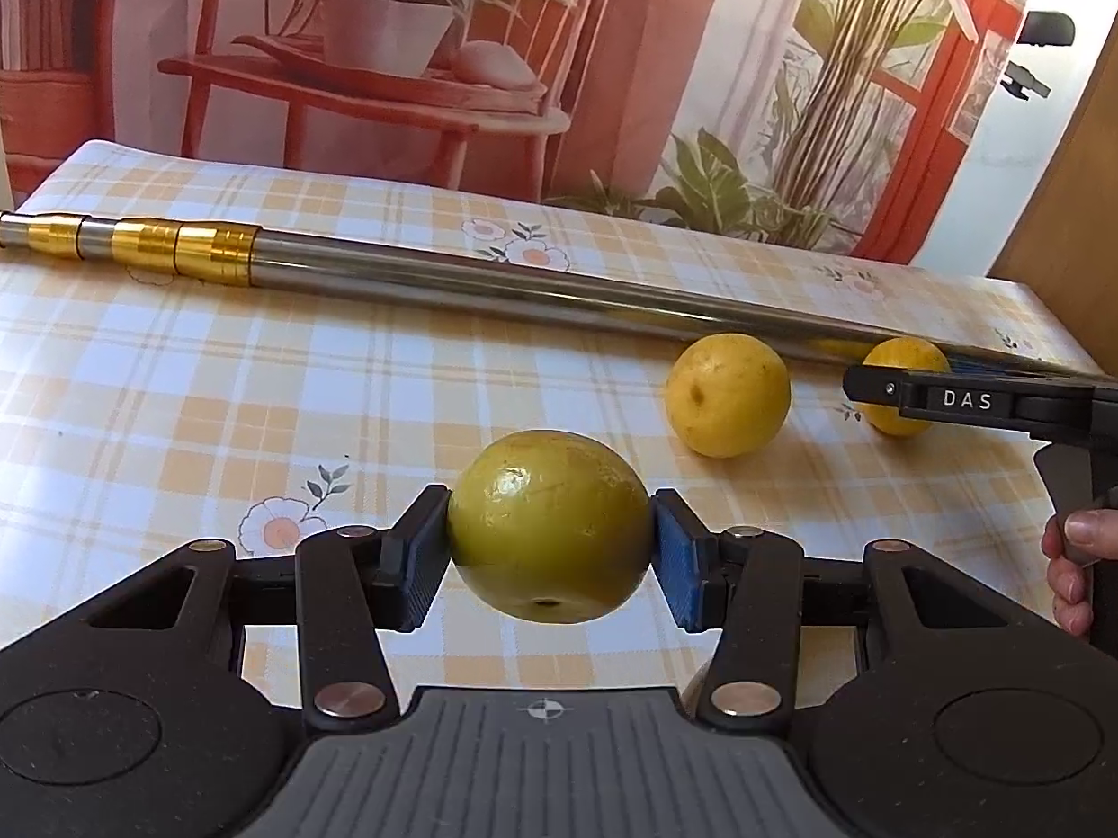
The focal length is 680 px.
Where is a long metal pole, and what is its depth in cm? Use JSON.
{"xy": [211, 251], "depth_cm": 29.5}
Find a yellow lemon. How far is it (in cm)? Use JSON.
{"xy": [727, 393], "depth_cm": 27.0}
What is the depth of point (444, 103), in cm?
68.7
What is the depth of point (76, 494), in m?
0.200
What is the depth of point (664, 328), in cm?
34.5
